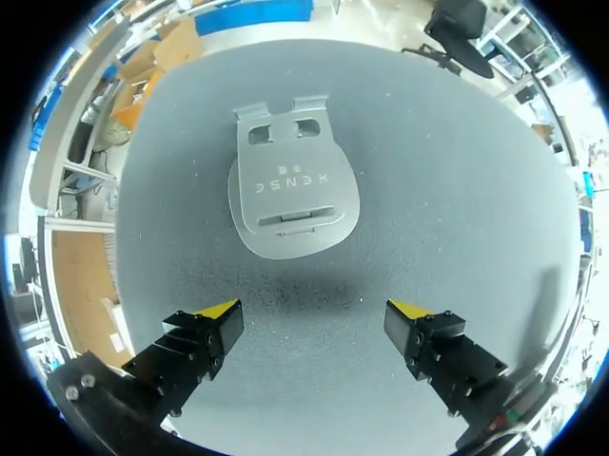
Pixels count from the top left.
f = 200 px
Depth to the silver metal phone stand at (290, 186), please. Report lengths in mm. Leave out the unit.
108
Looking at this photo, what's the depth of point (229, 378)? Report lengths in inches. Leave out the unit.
4.8
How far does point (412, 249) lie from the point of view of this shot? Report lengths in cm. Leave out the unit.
13.4
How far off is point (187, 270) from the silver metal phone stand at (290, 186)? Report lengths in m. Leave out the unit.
0.096
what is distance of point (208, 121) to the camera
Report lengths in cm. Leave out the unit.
12.7
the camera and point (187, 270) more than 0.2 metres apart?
No.
